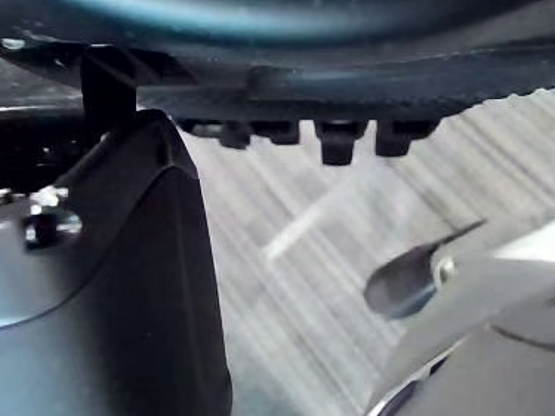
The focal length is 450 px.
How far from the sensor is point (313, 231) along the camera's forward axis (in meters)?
0.606

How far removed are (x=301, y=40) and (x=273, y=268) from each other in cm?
57.4

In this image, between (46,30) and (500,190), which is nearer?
(46,30)

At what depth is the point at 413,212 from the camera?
575 mm

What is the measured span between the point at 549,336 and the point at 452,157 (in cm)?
46.9

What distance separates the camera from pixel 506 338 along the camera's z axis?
0.139m

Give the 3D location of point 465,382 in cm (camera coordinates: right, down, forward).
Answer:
(5.7, 5.3, 14.1)

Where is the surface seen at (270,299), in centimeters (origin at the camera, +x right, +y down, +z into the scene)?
(-1.0, 12.4, 61.7)

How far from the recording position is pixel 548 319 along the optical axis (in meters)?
0.142

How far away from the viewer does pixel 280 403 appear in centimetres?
60.8

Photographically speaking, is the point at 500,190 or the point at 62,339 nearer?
the point at 62,339

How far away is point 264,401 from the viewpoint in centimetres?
61.3

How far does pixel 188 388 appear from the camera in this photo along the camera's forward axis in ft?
0.221

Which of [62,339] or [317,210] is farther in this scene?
[317,210]

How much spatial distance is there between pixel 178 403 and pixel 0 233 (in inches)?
1.41

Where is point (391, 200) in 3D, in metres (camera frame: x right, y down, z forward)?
(0.148, -0.010, 0.583)

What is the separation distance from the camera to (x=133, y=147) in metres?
0.058

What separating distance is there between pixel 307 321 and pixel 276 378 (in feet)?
0.282

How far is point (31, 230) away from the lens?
45 mm

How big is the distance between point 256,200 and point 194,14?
1.893 ft

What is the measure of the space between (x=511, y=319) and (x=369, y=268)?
44.9 cm
